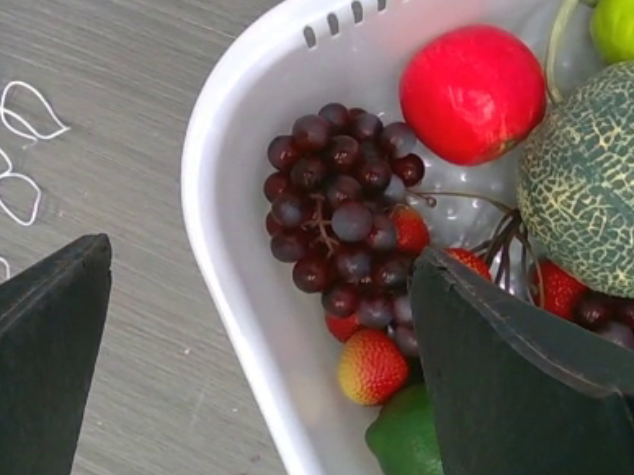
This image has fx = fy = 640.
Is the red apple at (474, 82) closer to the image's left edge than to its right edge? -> no
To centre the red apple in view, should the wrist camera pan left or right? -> right
